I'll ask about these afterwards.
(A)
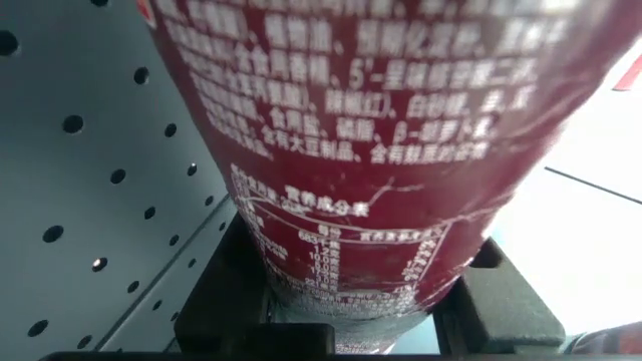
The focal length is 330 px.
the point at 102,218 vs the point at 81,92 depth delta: 0.9 inches
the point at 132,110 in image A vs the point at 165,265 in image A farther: The point at 165,265 in image A
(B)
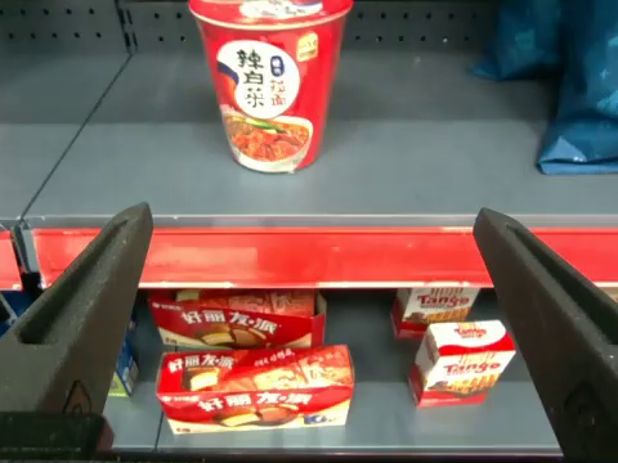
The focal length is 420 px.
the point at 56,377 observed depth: 2.6 inches
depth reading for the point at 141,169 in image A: 5.1 inches
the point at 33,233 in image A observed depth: 4.0 inches
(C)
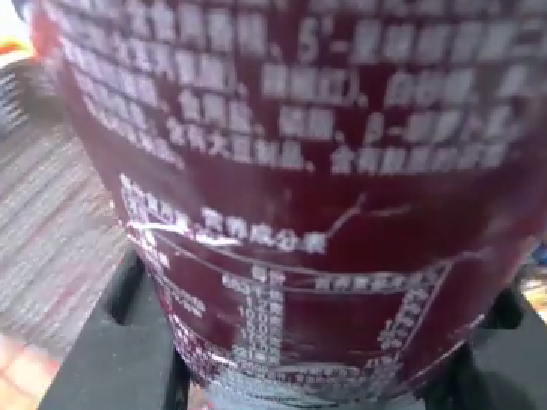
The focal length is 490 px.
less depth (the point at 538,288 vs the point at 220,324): The point at 220,324
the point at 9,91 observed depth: 27.0 inches
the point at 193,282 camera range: 2.4 inches
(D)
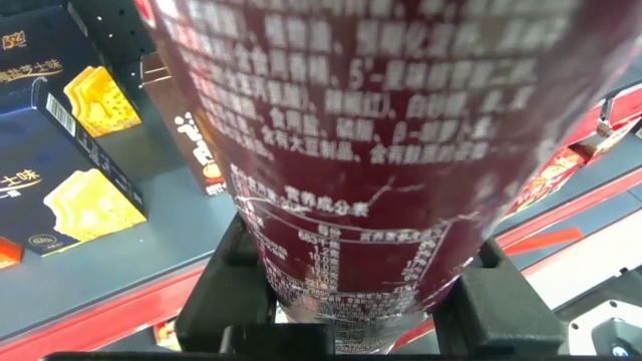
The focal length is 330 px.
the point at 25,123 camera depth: 8.9 inches
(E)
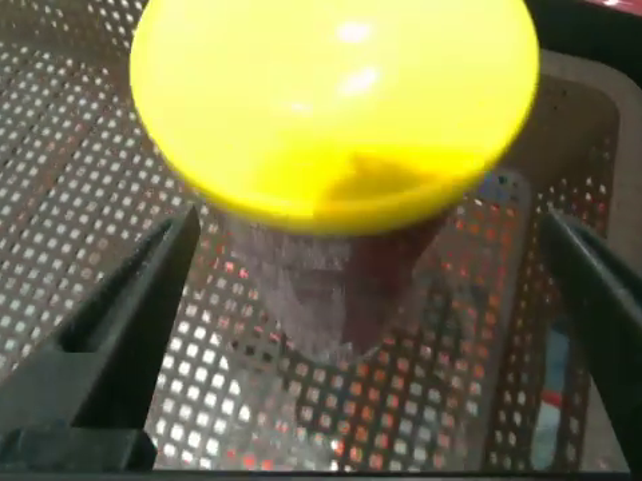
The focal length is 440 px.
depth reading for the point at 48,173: 13.1 inches
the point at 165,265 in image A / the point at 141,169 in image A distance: 2.3 inches
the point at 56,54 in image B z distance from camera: 18.2 inches
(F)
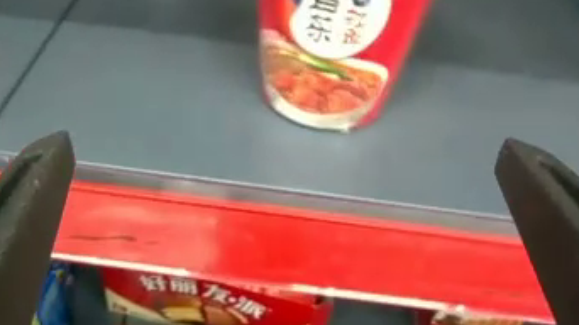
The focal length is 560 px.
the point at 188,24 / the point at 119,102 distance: 3.6 inches
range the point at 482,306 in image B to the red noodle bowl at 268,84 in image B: 22.6 inches
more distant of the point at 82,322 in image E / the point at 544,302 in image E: The point at 544,302 in image E
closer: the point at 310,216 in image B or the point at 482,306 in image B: The point at 310,216 in image B
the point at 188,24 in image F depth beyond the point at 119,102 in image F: 2.6 inches
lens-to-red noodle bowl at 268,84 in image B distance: 10.1 inches
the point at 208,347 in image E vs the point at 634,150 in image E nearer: The point at 634,150 in image E
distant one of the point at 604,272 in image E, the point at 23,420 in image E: The point at 604,272 in image E
